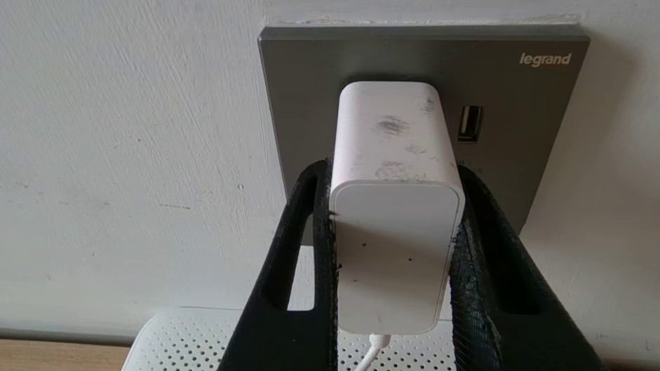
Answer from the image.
the small white adapter length estimate: 2.9 inches
width of the small white adapter: 1.2 inches
the dark grey wall socket depth: 4.9 inches
